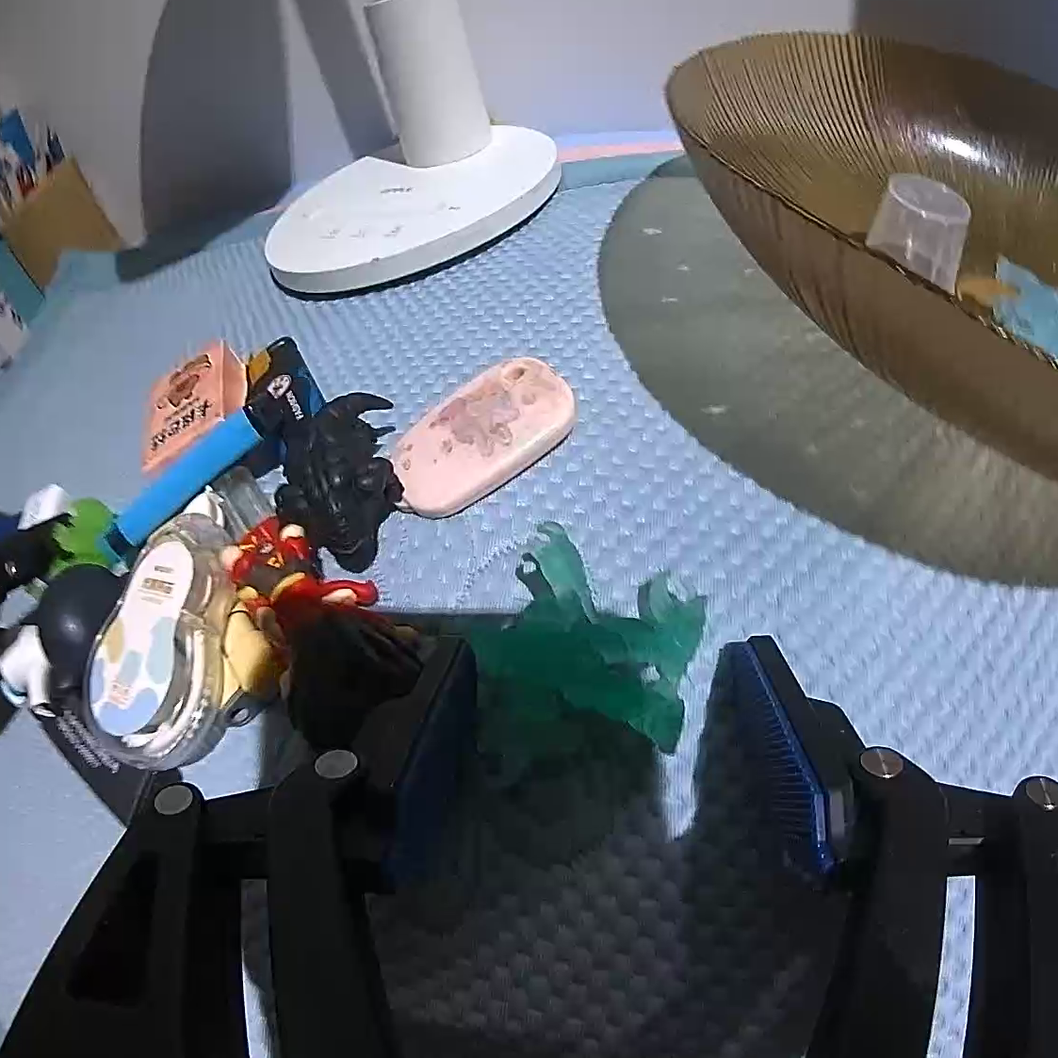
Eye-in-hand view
the bowl depth estimate: 20.8 cm
closer one (the pink eraser @ (515, 409), the white desk lamp): the pink eraser
the pink eraser @ (515, 409) longest visible dimension: 5.4 cm
